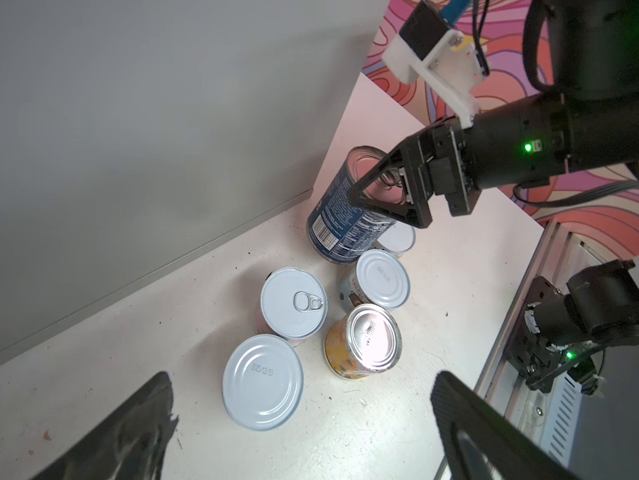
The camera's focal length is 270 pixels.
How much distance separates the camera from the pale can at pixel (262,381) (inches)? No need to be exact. approx. 10 inches
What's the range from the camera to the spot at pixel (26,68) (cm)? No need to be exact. approx. 11 centimeters
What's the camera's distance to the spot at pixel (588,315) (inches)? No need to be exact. approx. 15 inches
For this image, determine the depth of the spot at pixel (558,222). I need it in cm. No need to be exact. approx. 65 centimeters
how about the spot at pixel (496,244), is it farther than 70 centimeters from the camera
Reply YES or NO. NO
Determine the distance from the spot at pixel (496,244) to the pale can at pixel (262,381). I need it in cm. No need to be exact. approx. 51 centimeters
